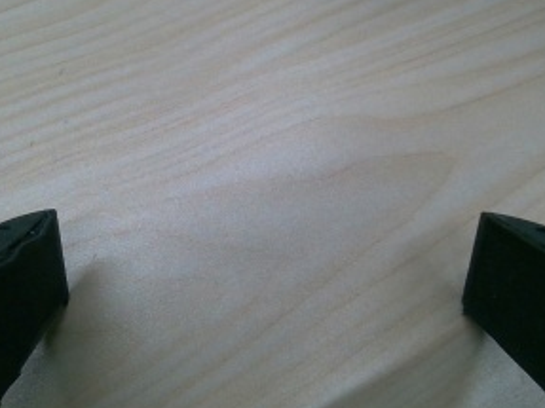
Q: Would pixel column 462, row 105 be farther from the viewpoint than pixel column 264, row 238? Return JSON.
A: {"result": true}
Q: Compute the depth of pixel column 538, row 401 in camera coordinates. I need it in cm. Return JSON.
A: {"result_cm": 9.3}
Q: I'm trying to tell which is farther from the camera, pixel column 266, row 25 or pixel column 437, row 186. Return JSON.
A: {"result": "pixel column 266, row 25"}
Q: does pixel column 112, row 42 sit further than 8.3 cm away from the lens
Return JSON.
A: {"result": true}
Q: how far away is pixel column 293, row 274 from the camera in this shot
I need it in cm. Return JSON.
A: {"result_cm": 10.0}
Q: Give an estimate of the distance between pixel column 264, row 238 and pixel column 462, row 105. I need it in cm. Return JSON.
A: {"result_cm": 7.3}
